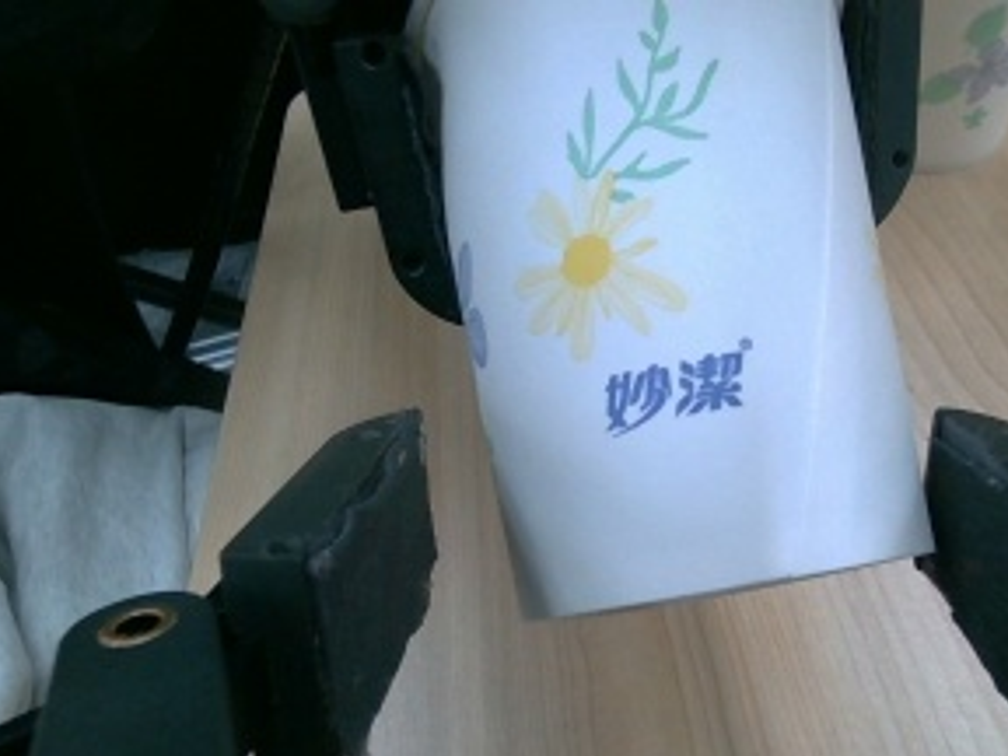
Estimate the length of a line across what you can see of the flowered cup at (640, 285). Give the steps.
Actual size ≈ 5.1 cm
Opposite edges: (467, 317), (874, 243)
Apparent size = √((874 − 467)² + (317 − 243)²) = 414 px
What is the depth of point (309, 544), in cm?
6.7
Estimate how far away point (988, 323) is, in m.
0.228
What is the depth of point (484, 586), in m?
0.205
